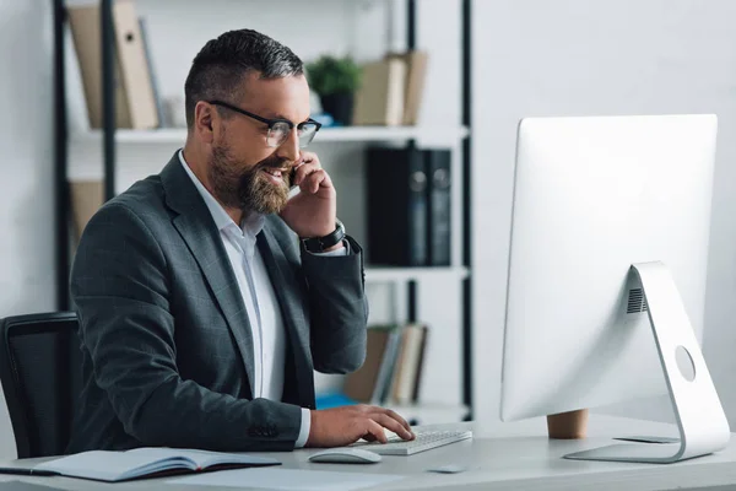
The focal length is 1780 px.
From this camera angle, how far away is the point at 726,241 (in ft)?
19.6

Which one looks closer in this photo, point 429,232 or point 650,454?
point 650,454

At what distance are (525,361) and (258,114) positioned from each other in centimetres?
83

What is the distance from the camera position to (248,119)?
3.00 metres

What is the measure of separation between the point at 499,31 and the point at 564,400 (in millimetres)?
3311

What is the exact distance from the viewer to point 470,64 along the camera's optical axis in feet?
17.1

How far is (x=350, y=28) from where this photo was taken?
17.8 ft

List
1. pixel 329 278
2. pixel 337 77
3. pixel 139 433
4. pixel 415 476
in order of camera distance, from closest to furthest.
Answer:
pixel 415 476, pixel 139 433, pixel 329 278, pixel 337 77

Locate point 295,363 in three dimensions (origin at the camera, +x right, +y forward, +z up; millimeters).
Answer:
(-126, 3075, -205)

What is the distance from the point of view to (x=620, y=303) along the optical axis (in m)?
2.47

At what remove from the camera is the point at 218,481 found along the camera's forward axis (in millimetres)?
2087

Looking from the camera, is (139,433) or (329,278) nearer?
(139,433)

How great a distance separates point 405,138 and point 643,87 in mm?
930

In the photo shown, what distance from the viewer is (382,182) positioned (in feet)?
17.3

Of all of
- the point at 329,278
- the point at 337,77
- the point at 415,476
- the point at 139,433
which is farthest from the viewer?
the point at 337,77

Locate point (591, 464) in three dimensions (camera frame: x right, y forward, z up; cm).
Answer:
(30, 236, -29)

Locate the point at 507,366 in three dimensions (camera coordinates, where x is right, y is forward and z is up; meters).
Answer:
(0.18, 2.35, -0.16)

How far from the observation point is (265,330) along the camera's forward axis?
3.08m

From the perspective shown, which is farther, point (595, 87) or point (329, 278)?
point (595, 87)

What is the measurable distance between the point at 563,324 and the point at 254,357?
2.48 ft

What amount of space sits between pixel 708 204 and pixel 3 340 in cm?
117

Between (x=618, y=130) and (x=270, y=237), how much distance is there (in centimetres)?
96

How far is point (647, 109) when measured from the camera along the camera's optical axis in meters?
5.87
